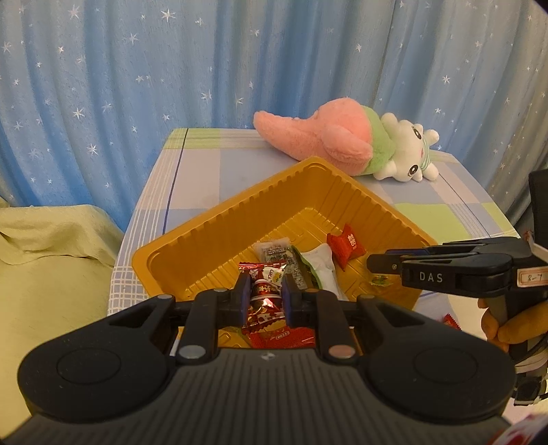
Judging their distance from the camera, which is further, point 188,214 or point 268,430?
point 188,214

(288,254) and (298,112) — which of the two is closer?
(288,254)

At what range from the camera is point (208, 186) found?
1.292 feet

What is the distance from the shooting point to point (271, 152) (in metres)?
0.486

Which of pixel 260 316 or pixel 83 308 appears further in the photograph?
pixel 83 308

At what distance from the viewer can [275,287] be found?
5.73 inches

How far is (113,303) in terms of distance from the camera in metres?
0.236

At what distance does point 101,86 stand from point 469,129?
1173mm

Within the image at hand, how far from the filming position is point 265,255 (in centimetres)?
27.8

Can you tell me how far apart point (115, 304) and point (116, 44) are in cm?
53.4

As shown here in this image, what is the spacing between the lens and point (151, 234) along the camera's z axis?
1.022 feet

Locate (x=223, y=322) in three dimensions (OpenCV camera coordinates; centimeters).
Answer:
(-1.7, 4.2, 9.3)

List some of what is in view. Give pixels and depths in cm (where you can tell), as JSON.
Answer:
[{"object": "yellow-green cloth", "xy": [45, 259]}, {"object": "orange tray", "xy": [212, 236], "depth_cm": 26.2}, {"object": "red candy packet", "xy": [263, 291], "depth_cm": 14.4}]

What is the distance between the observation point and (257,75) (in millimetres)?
521

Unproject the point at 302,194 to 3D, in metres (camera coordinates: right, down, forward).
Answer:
(0.047, -0.030, 0.346)

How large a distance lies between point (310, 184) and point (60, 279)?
761 mm

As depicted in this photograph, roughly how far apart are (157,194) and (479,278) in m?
0.400

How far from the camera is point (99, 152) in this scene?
0.569 metres
